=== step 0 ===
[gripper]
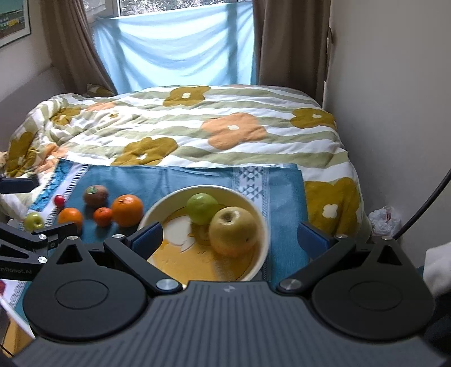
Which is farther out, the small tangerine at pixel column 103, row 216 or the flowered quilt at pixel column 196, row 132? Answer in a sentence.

That's the flowered quilt.

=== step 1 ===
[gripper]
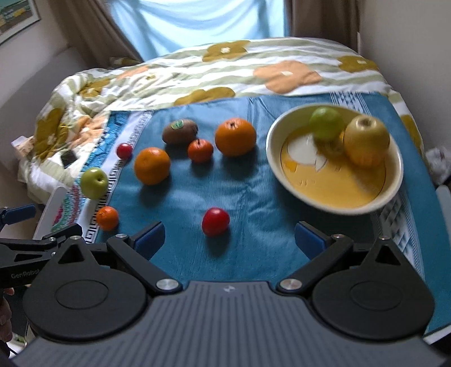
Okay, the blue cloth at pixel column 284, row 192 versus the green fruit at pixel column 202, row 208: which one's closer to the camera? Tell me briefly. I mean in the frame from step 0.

The green fruit, it seems.

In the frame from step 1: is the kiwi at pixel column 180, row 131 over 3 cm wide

Yes.

